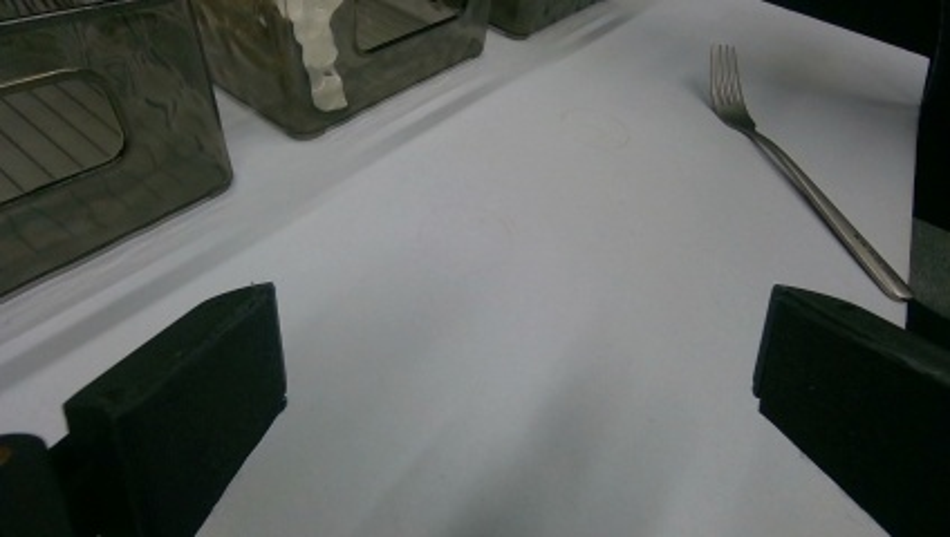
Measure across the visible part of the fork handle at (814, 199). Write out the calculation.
Actual size ~ 12.4 cm
Opposite edges: (753, 133), (906, 300)
Apparent size = sqrt((906 - 753)**2 + (300 - 133)**2) = 226 px
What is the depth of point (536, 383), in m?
0.169
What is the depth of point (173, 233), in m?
0.184
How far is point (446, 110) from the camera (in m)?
0.265
